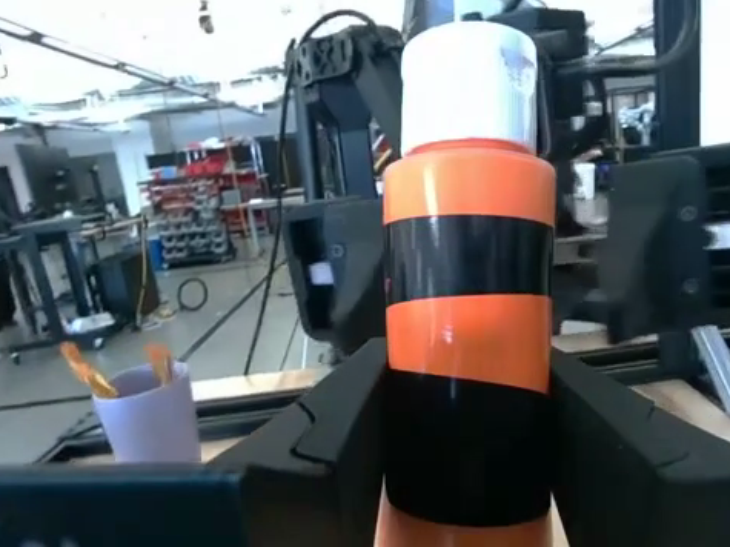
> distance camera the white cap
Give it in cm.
8.8
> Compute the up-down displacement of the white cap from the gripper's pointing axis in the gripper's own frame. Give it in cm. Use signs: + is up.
6.1
